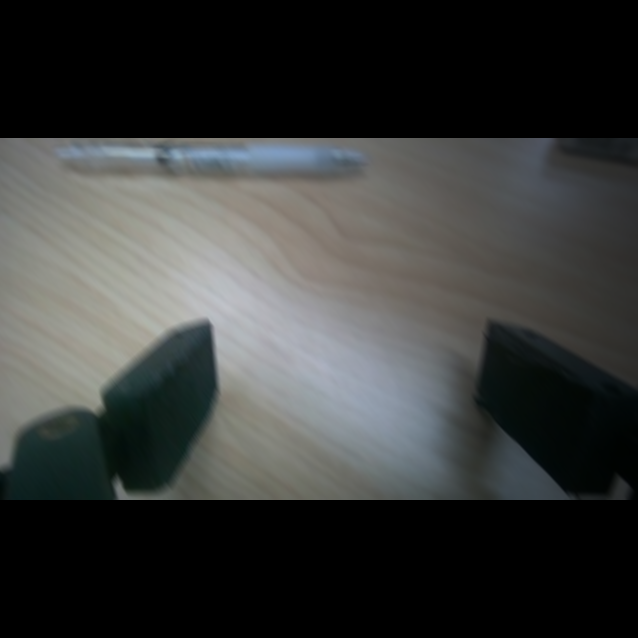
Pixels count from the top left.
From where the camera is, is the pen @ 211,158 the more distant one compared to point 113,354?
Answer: yes
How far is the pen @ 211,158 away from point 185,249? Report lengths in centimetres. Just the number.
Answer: 4.7
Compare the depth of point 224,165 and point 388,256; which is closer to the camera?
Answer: point 388,256
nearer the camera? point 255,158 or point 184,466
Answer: point 184,466
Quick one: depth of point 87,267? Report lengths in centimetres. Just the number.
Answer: 13.1
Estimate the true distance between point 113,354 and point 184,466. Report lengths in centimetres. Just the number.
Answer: 4.7
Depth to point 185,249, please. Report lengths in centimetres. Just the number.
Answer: 13.3
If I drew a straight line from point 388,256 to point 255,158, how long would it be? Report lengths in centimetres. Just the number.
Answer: 7.6
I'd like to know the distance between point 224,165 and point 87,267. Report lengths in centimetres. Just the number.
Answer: 7.3
